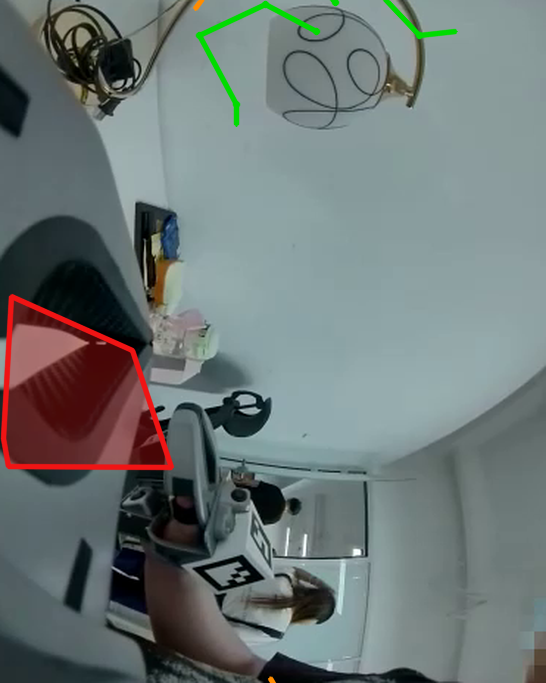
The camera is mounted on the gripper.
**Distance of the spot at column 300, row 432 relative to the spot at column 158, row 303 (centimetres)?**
Approximately 115.7 centimeters

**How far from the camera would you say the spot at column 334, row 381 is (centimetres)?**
Approximately 89.1 centimeters

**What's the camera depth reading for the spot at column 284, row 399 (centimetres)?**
Approximately 104.0 centimeters

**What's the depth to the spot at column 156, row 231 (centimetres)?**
Approximately 40.0 centimeters

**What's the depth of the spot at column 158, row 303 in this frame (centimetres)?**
Approximately 44.2 centimeters

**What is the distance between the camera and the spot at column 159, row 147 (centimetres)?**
Approximately 33.8 centimeters

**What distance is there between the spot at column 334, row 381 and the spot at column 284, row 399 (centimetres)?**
Approximately 27.2 centimeters

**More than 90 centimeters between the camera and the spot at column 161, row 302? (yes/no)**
No

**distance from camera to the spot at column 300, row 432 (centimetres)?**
Approximately 131.0 centimeters

